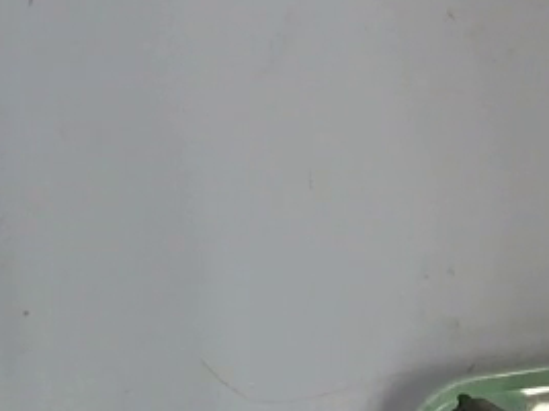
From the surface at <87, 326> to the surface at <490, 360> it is 21 cm.
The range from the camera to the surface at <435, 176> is 43 cm.
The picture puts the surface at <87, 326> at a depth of 40 cm.
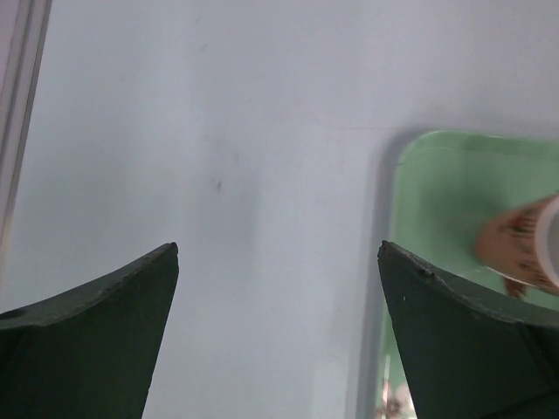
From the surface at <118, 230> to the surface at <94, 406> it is 22 cm.
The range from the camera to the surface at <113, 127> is 29 cm.
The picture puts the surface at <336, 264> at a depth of 29 cm.
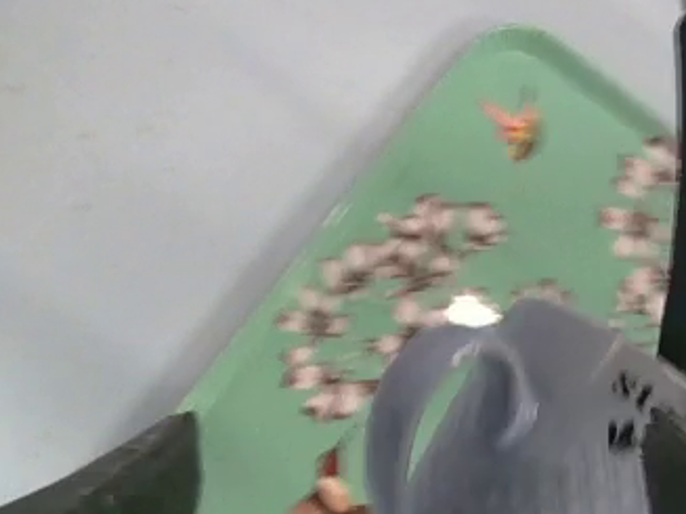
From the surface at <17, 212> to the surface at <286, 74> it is 19 cm.
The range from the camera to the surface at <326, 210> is 53 cm.
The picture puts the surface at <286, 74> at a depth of 56 cm.
